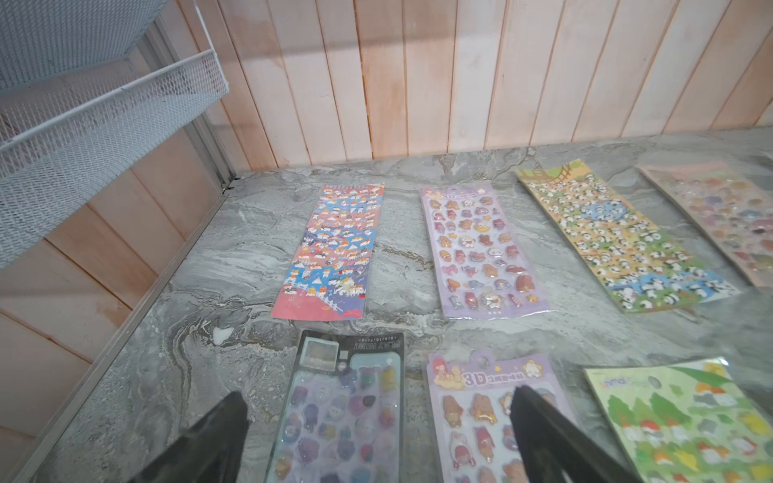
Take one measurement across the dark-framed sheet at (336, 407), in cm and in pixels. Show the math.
Physical span: about 9.3 cm
Edge pixels: (283, 406), (403, 410)
Span in the image = sqrt((403 - 283)^2 + (410 - 406)^2) = 120 px
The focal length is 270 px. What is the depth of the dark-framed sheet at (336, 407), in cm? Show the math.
Depth = focal length * physical span / span in the image = 270 * 9.3 / 120 = 20.9 cm
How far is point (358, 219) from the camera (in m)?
0.35
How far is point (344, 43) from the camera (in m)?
0.38
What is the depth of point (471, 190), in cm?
36.7
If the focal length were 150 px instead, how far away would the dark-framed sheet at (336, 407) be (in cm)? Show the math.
Depth = focal length * physical span / span in the image = 150 * 9.3 / 120 = 11.6 cm
